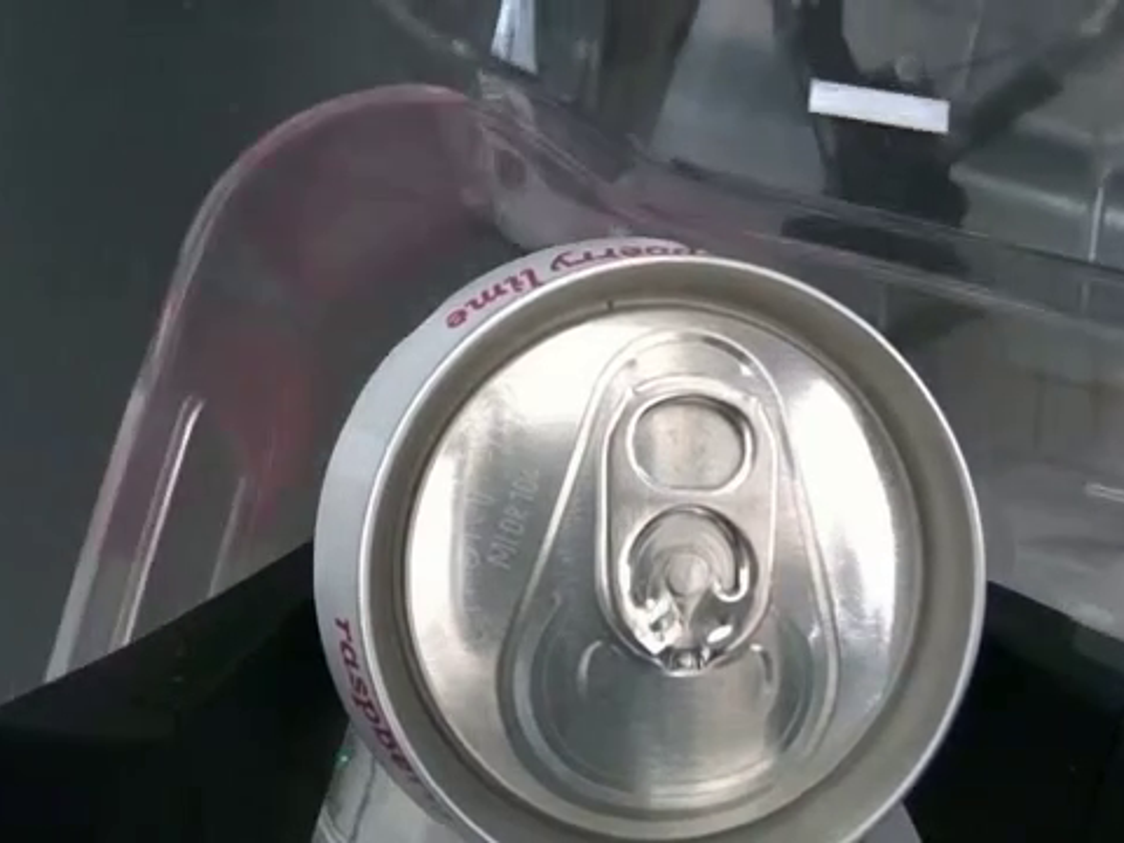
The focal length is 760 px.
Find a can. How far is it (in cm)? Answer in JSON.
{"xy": [649, 565], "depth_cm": 7.9}
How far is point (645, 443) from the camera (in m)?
0.080
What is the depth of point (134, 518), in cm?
18.9
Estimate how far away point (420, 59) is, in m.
0.199
